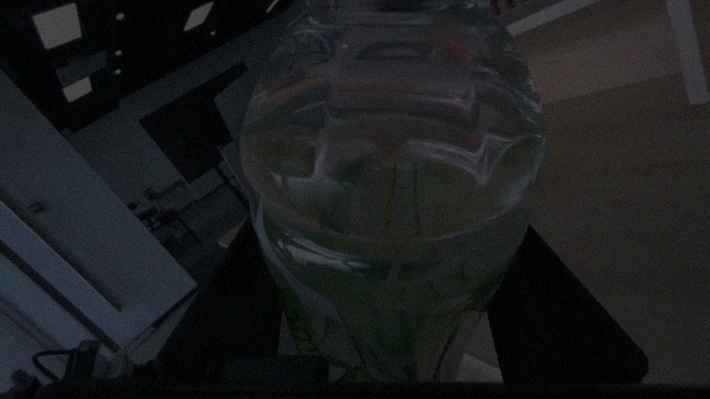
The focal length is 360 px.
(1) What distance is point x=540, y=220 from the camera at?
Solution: 41.7 centimetres
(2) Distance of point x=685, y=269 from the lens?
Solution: 28.1 centimetres
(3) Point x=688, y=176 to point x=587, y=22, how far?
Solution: 31.4 centimetres
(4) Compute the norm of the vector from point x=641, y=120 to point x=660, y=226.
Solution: 21.0 centimetres
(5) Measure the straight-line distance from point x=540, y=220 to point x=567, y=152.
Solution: 14.6 centimetres
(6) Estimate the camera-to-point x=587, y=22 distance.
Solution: 54.5 centimetres
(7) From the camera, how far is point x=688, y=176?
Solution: 35.0 centimetres
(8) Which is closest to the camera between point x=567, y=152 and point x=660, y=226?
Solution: point x=660, y=226
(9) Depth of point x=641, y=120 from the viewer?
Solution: 46.3 centimetres
